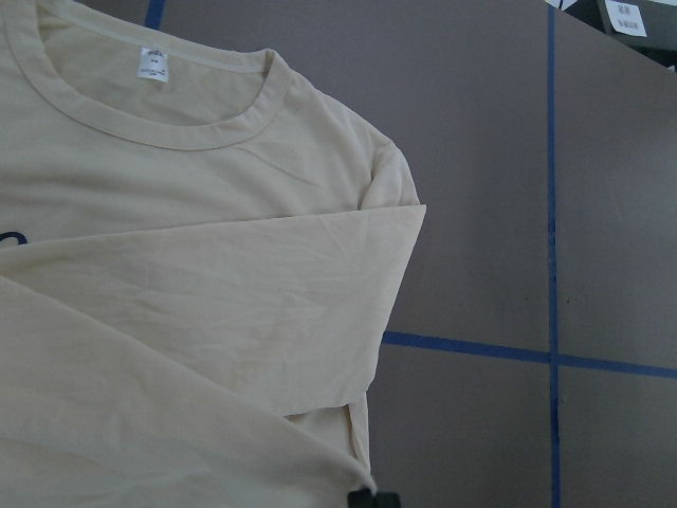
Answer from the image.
The estimated depth of the spot at (122, 120) from the camera is 0.328 m.
The z-distance from the camera to the spot at (227, 38) is 0.377 m.
The vector from the spot at (417, 116) to the spot at (509, 457) has a length of 0.310 m.
